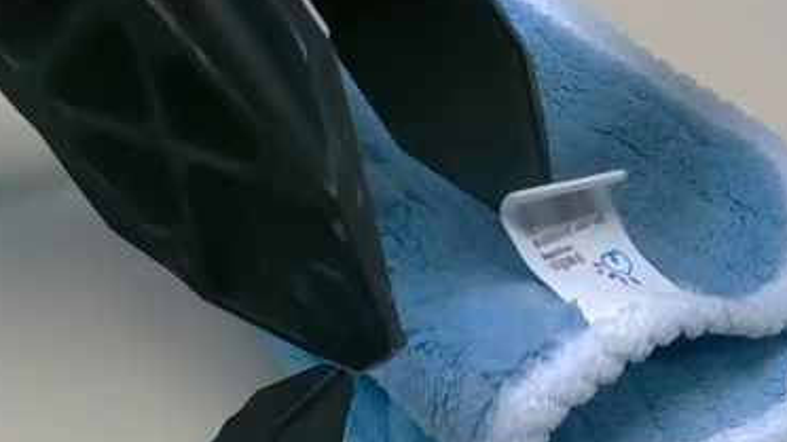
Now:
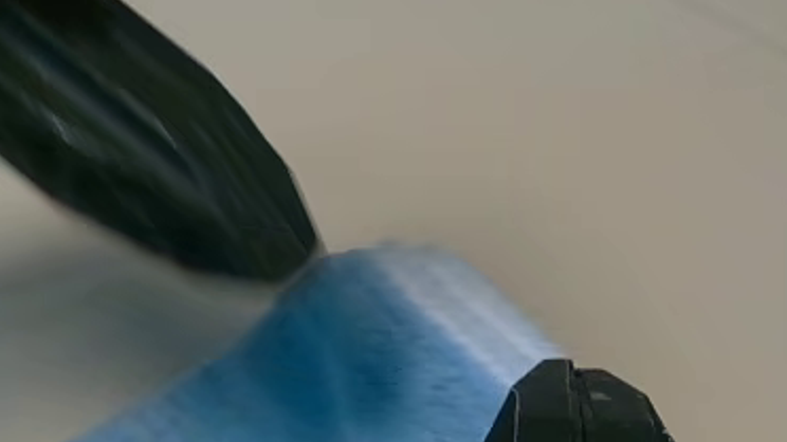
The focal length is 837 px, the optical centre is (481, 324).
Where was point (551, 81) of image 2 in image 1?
out of view
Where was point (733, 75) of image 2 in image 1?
out of view
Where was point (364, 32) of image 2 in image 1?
out of view
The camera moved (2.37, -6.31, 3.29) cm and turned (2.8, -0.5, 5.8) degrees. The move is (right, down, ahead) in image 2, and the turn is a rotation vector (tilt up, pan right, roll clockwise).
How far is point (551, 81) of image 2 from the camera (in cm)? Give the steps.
Same point in image 1: out of view, so can't triangulate
Depth by eye ≈ 38.5 cm
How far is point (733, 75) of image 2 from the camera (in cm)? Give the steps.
Same point in image 1: out of view, so can't triangulate
Depth by eye ≈ 40.0 cm
